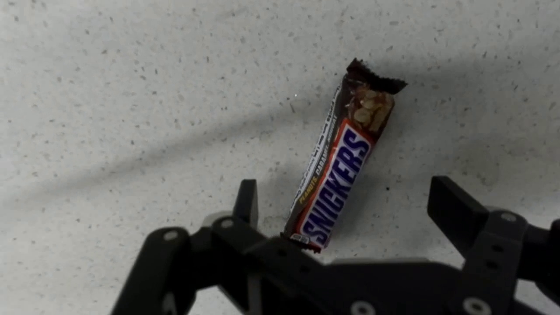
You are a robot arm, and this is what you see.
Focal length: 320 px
<question>What distance is the spot at column 494, row 220 from the camera at? Answer in a sentence.</question>
<answer>The estimated depth of the spot at column 494, row 220 from the camera is 110 millimeters.</answer>
<question>Judge whether the spot at column 545, row 88 lies more than 100 millimeters away from the camera. Answer yes or no.</question>
<answer>Yes.</answer>
<question>What distance is there between the snack packet located at column 341, row 162 and the spot at column 435, row 282? Answer in a sentence.</question>
<answer>The distance of the snack packet located at column 341, row 162 from the spot at column 435, row 282 is about 101 millimeters.</answer>
<question>what depth is the snack packet located at column 341, row 162 at
Answer in a sentence.</question>
<answer>From where the picture was taken, the snack packet located at column 341, row 162 is about 182 millimeters away.</answer>
<question>Check which of the spot at column 307, row 76 and the spot at column 435, row 282 is farther from the camera. Answer in a sentence.</question>
<answer>As for the spot at column 307, row 76 and the spot at column 435, row 282, the farther away is the spot at column 307, row 76.</answer>
<question>Camera-to-spot at column 59, row 211 range? Answer in a sentence.</question>
<answer>Measured from the camera, the spot at column 59, row 211 is 209 millimeters away.</answer>
<question>So how far away from us is the spot at column 440, row 19 in this picture? Answer in a sentence.</question>
<answer>In camera coordinates, the spot at column 440, row 19 has a depth of 180 millimeters.</answer>
